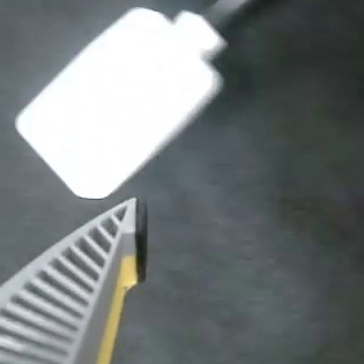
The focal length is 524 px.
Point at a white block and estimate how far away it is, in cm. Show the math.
Location: (118, 100)
Edge pixels: (49, 167), (205, 21)
Size in pixels = sqrt((205 - 49)^2 + (167 - 21)^2) = 214 px
Physical size ≈ 5.8 cm
Depth = focal length * physical size / size in pixels = 524 * 5.8 / 214 = 14.2 cm
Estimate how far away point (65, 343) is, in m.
0.09
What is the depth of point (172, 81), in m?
0.14
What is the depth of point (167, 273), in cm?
16.2
